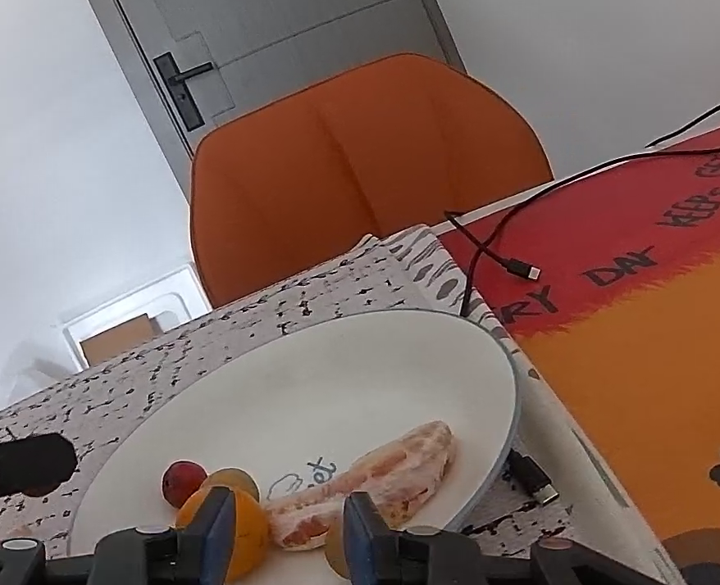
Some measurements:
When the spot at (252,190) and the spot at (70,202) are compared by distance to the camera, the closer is the spot at (252,190).
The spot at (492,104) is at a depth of 0.78 m.
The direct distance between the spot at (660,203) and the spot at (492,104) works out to 0.40 m.
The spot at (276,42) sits 1.60 m from the camera.
